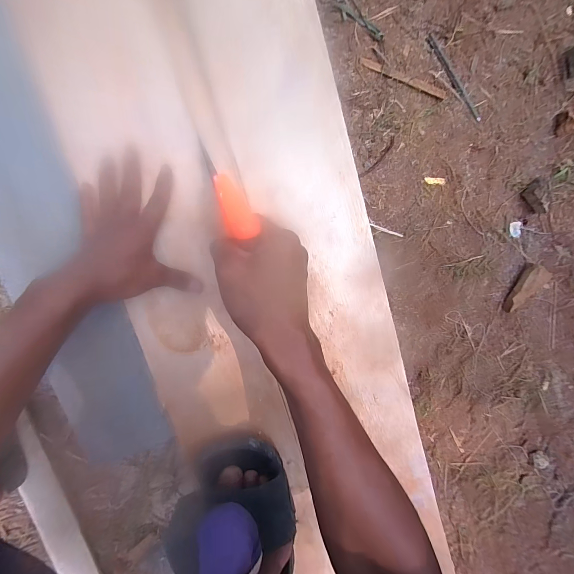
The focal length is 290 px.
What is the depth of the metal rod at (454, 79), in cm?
59.6
